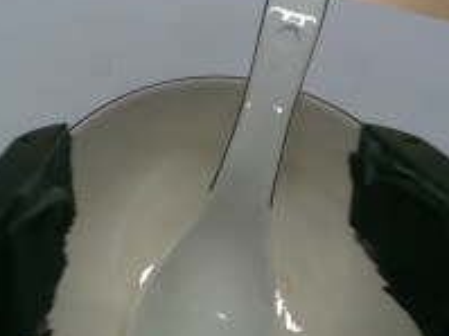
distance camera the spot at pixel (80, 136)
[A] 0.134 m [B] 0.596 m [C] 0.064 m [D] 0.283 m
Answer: A
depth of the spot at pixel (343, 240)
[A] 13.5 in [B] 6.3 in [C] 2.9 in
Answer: B
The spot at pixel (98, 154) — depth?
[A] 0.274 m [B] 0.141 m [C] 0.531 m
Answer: B
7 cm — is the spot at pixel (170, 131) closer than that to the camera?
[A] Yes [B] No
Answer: B
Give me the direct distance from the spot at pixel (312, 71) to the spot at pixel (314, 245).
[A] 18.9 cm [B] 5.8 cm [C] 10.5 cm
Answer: C
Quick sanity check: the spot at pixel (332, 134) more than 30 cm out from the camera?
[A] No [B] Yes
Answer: A
